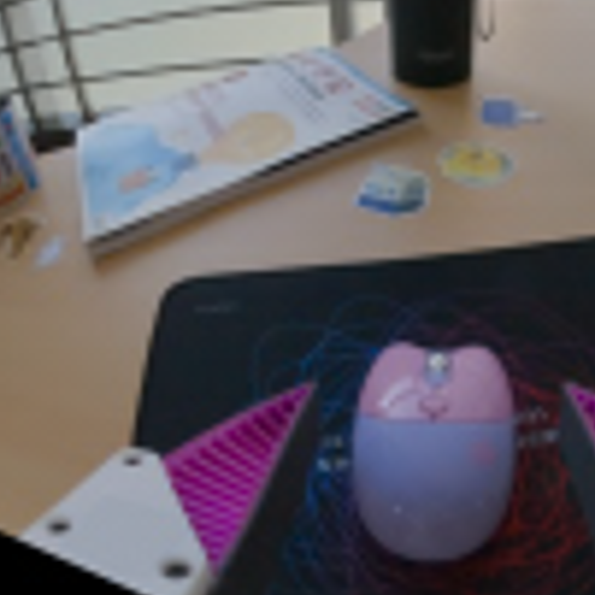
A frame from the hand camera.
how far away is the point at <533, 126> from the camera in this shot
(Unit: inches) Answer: I'd say 14.7 inches.
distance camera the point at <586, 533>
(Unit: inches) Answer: Around 6.8 inches.
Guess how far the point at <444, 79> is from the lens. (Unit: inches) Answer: It's 16.9 inches away.
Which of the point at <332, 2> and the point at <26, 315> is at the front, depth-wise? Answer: The point at <26, 315>, it seems.
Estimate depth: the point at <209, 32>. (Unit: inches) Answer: Its depth is about 63.8 inches.
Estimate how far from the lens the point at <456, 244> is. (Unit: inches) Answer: Maybe 11.8 inches.
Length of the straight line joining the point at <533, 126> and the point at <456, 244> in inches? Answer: Roughly 6.3 inches.
